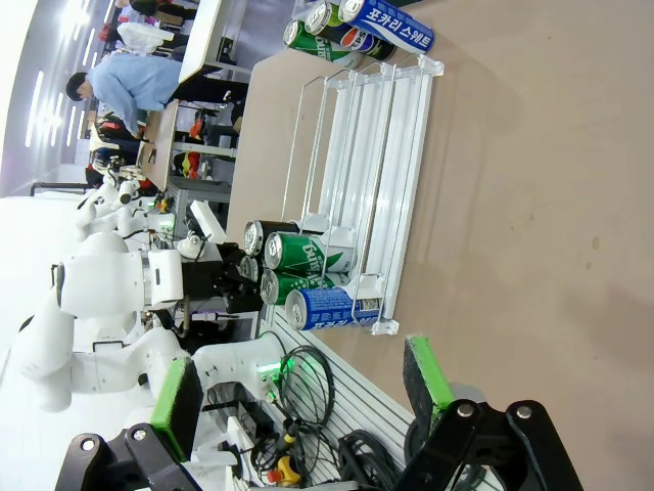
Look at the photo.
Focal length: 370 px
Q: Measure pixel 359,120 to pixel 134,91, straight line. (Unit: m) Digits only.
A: 2.167
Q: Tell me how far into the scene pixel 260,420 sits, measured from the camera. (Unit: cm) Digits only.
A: 115.1
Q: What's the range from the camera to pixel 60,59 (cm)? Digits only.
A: 404.7
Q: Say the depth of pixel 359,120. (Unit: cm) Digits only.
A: 57.9
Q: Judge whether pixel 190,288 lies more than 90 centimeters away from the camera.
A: no
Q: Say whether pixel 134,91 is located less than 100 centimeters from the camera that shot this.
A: no
